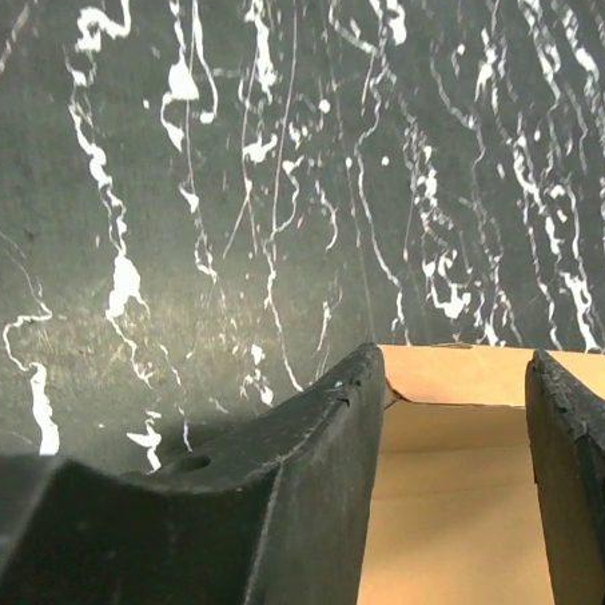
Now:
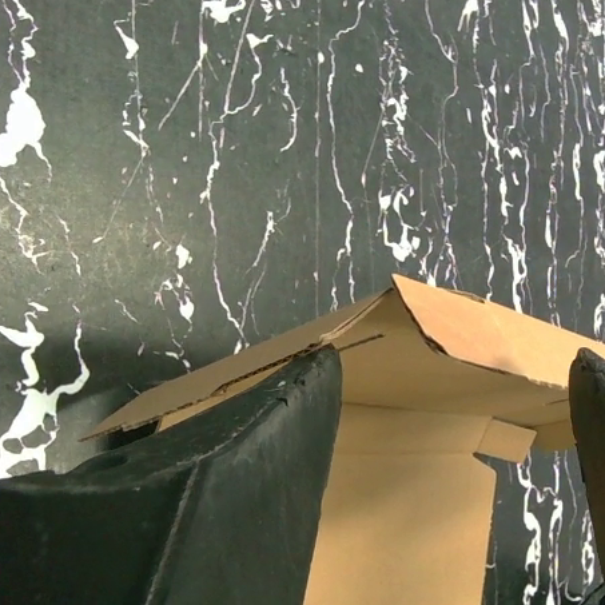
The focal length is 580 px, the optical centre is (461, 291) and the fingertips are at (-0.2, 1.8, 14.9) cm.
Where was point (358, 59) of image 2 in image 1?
[383, 153]
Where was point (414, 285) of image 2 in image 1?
[395, 350]
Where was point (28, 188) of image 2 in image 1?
[135, 328]
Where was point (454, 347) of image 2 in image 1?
[422, 394]
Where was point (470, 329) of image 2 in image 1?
[448, 374]
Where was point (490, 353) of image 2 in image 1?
[466, 391]
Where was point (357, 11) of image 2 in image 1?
[375, 114]
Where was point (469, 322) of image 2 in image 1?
[448, 369]
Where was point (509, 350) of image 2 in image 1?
[491, 384]
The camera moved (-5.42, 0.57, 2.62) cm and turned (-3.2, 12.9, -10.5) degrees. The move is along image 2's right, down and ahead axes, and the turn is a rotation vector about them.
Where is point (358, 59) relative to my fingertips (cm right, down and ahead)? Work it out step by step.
In image 1: (383, 153)
Lens distortion: small
Without the rotation = (383, 153) rotated by (3.2, -12.9, 10.5) degrees = (274, 85)
Shift in x = 274 - 358 = -84 px
Pixels from centre = 274 - 461 = -187 px
Depth = (focal length * move right - pixels from centre * move ahead) / shift = (580 * (-5.42) - (-187) * 2.62) / (-84) = (-3143.6 - (-489.94)) / (-84) = -2653.66 / (-84) = 31.6 cm
Right of the camera = (x - centre x) * depth / focal length = (358 - 461) * 31.6 / 580 = -5.6 cm
Down from the camera = (y - centre y) * depth / focal length = (59 - 291) * 31.6 / 580 = -12.6 cm
Offset = (right, down, depth) - fingertips = (-5.6, -12.6, 31.6) - (-0.2, 1.8, 14.9) = (-5.4, -14.4, 16.7) cm
Between the fingers? no
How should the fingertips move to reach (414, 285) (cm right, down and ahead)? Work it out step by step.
In image 1: (395, 350)
Lens distortion: small
Without the rotation = (395, 350) rotated by (3.2, -12.9, 10.5) degrees = (251, 294)
Shift in x = 251 - 414 = -163 px
Pixels from centre = 251 - 461 = -210 px
Depth = (focal length * move right - pixels from centre * move ahead) / shift = (580 * (-5.42) - (-210) * 2.62) / (-163) = (-3143.6 - (-550.2)) / (-163) = -2593.4 / (-163) = 15.9 cm
Right of the camera = (x - centre x) * depth / focal length = (414 - 461) * 15.9 / 580 = -1.3 cm
Down from the camera = (y - centre y) * depth / focal length = (285 - 291) * 15.9 / 580 = -0.2 cm
Offset = (right, down, depth) - fingertips = (-1.3, -0.2, 15.9) - (-0.2, 1.8, 14.9) = (-1.1, -2.0, 1.0) cm
Between the fingers? no
